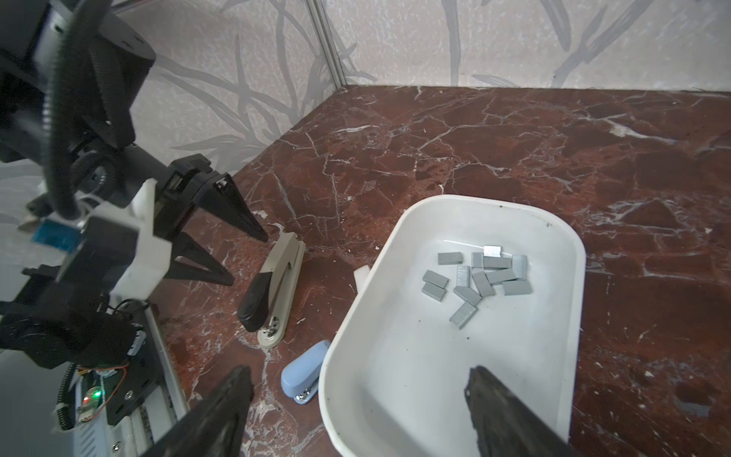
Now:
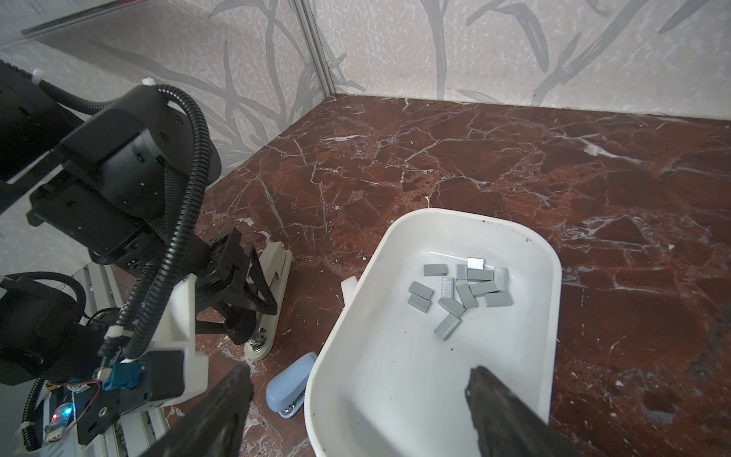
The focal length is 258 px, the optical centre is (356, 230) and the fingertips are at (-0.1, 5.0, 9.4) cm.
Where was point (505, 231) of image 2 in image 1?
[524, 216]
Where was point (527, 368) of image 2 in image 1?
[547, 357]
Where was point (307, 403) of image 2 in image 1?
[321, 390]
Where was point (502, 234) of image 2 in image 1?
[521, 220]
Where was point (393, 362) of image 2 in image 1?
[406, 351]
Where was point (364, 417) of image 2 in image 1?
[378, 405]
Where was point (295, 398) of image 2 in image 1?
[309, 384]
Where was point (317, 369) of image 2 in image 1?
[330, 357]
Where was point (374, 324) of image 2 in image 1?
[388, 313]
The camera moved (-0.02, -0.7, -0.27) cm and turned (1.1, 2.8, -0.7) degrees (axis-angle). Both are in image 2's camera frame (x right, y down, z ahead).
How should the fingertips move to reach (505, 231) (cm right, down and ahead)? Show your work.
In image 1: (524, 216)
Lens distortion: small
With the camera's turn undone = (524, 216) rotated by (-1.1, -2.8, 0.7) degrees = (507, 223)
Shift in y = 223 - 231 = -8 px, too small to triangulate
Depth ≈ 26.6 cm
Right of the camera = (x - centre x) × depth / focal length = (505 - 356) × 26.6 / 258 = 15.4 cm
Down from the camera = (y - centre y) × depth / focal length = (231 - 230) × 26.6 / 258 = 0.1 cm
Offset = (right, down, depth) - fingertips = (15.4, 0.1, 26.6) - (-0.1, 5.0, 9.4) = (15.5, -4.9, 17.2) cm
If I closed now, would that point be between the fingertips? no
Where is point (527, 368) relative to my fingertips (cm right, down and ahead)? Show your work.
In image 1: (547, 357)
Lens distortion: small
With the camera's turn undone = (547, 357) rotated by (-1.1, -2.8, 0.7) degrees = (528, 361)
Shift in y = 361 - 368 = -7 px, too small to triangulate
Depth ≈ 22.5 cm
Right of the camera ≈ 15.0 cm
Down from the camera ≈ 11.3 cm
Offset = (right, down, depth) - fingertips = (15.0, 11.3, 22.5) - (-0.1, 5.0, 9.4) = (15.1, 6.3, 13.1) cm
If I closed now, would that point be between the fingertips? no
